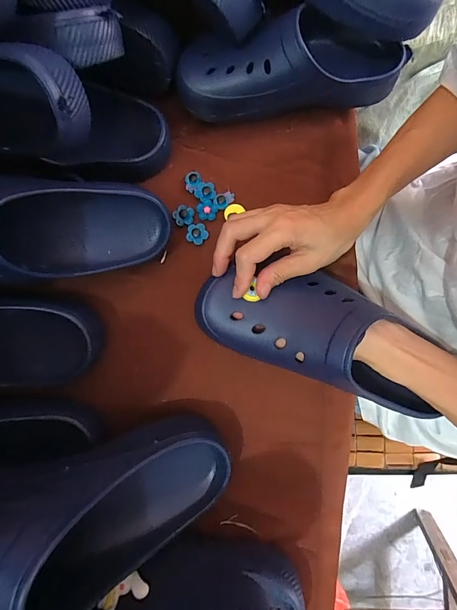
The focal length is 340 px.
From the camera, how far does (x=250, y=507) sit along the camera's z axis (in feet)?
1.215

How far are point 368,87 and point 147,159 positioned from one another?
0.269 meters

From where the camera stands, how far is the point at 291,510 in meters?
0.369

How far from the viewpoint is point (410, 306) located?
39.0 centimetres

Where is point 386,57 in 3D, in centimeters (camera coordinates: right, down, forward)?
(19.3, -30.0, 37.6)

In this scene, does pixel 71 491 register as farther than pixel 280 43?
No

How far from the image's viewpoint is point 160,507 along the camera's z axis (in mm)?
334

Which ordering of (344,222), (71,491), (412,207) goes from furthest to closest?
(412,207) → (344,222) → (71,491)

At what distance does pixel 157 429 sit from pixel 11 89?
1.080 feet

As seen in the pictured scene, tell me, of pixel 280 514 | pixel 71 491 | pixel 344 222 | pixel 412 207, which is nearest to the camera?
pixel 71 491

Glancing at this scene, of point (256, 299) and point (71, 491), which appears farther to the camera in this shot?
point (256, 299)

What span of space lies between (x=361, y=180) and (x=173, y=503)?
35.5cm

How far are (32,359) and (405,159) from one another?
42.5 centimetres

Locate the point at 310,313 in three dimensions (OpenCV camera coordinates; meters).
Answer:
(0.076, 0.007, 0.310)

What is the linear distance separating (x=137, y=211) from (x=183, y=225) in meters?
0.057

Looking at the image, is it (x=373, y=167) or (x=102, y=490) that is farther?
(x=373, y=167)

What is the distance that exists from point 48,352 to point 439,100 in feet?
1.576

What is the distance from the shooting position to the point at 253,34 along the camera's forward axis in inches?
13.13

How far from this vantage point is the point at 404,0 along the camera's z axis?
0.298 metres

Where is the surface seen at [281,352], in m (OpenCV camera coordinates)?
(0.050, 0.042, 0.315)

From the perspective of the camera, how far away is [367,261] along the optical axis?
449mm

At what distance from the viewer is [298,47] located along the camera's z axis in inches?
12.45

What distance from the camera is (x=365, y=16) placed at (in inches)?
12.38
